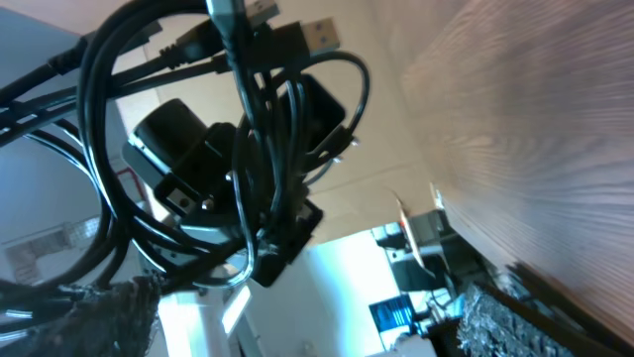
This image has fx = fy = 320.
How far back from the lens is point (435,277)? 143.1in.
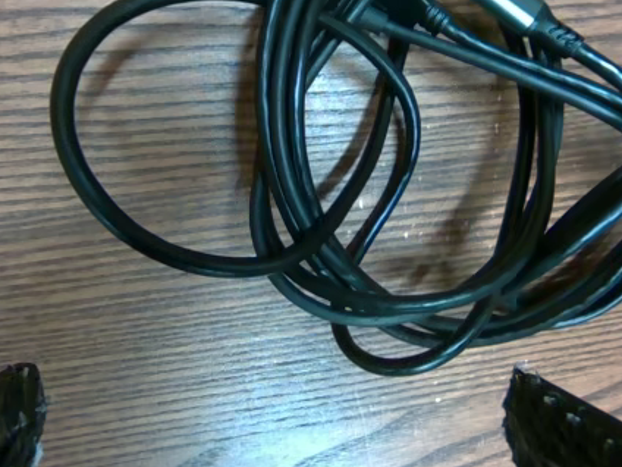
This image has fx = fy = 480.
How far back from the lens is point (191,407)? 6.5in.
